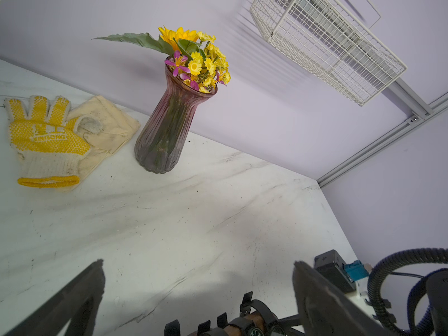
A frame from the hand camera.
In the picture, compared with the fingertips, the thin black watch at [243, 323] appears lower.
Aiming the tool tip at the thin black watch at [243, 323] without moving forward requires 2.2 inches right and 8.0 inches down.
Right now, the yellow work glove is 14.6 inches from the gripper tips.
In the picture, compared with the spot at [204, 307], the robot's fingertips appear higher.
